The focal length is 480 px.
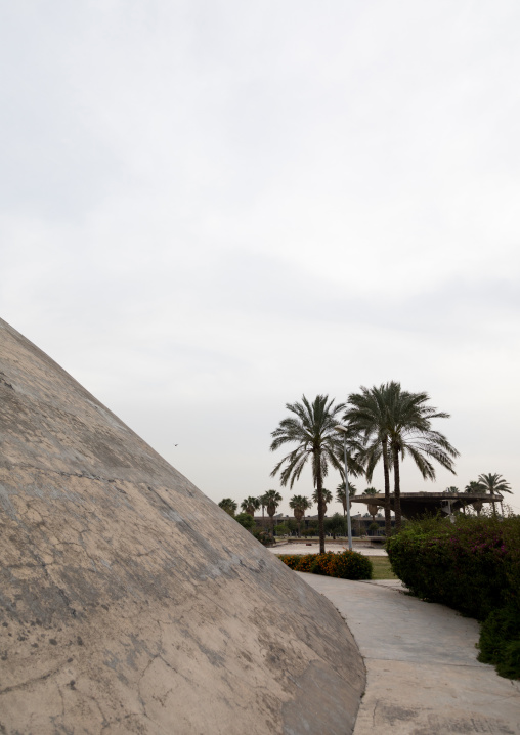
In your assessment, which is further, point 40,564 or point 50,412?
point 50,412

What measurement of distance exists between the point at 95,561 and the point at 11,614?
733 millimetres

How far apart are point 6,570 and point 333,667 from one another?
137 inches

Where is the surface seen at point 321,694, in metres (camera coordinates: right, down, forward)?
(0.49, 2.61, 3.83)

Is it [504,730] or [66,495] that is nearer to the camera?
[66,495]

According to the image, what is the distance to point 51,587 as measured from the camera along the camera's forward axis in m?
2.54

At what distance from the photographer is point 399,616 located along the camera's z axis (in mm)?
9094

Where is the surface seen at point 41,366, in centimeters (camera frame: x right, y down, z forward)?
(-261, -1, 573)

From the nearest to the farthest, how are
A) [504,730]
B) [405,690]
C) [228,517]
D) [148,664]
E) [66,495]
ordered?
[148,664], [66,495], [504,730], [405,690], [228,517]

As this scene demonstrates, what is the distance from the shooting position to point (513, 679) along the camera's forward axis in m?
5.42

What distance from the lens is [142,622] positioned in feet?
9.30

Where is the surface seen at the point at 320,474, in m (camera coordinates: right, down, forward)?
(3.10, 5.45, 24.42)

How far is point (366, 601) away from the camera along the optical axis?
35.8 feet

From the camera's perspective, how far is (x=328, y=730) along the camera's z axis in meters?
3.39

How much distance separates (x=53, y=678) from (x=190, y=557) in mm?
1934

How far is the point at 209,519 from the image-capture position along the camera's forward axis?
18.2 ft

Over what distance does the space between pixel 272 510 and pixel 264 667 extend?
245 ft

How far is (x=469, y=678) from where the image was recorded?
5.42 m

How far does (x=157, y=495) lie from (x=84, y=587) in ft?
6.59

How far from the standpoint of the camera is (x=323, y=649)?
191 inches

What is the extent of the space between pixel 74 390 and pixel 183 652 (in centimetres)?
389

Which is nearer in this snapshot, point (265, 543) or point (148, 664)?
point (148, 664)

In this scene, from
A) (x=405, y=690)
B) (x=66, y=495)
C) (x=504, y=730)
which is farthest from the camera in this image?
(x=405, y=690)
